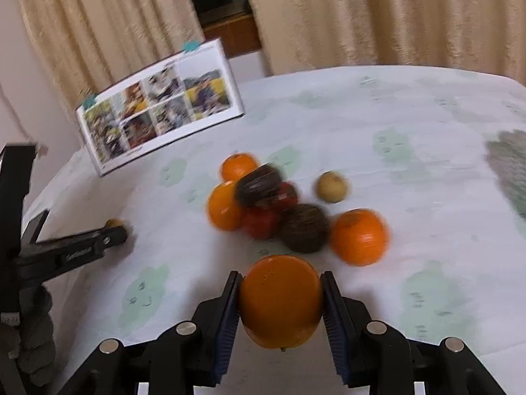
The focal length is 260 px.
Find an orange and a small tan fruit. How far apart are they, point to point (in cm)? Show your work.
Orange: at (280, 305), depth ≈ 9.8 cm
Small tan fruit: at (331, 187), depth ≈ 21.1 cm
Difference in the image plane ≈ 7.1 cm
Depth difference = 21.1 - 9.8 = 11.3 cm
Distance = √(difference in the image plane² + depth difference²) = √(7.1² + 11.3²) = 13.3 cm
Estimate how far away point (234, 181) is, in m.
0.23
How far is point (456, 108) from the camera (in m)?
0.30
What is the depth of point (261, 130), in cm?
35.6
